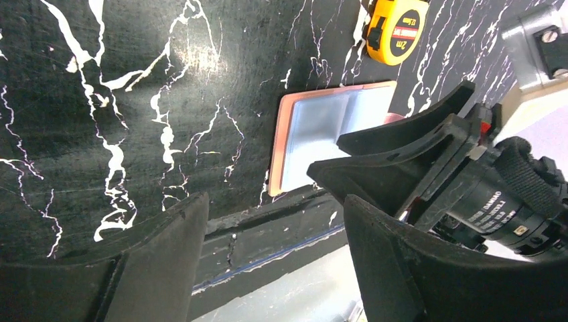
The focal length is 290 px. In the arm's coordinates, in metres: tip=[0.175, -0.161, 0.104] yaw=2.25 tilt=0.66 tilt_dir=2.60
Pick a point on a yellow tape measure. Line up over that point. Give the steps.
Yellow tape measure: pixel (397, 23)
Spot straight below the gripper: (200, 125)
Offset right in the image ≈ 0.175 m
Offset up in the image ≈ 0.049 m
Image right, in the arm's axes = (cos(yaw), sin(yaw)) = (cos(2.25), sin(2.25)) = (-0.628, 0.778)
Image up, in the arm's axes = (-sin(yaw), cos(yaw)) = (-0.778, -0.628)
Move = offset right × image right + offset up × image up = 0.175 × (-0.628, 0.778) + 0.049 × (-0.778, -0.628) = (-0.148, 0.105) m
New position = tip + move = (0.175, -0.161) + (-0.148, 0.105) = (0.027, -0.056) m
Length of the move = √((-0.148)² + 0.105²) = 0.181 m
Lined up to begin with (within 0.02 m)? 0.181 ≥ 0.02, so no
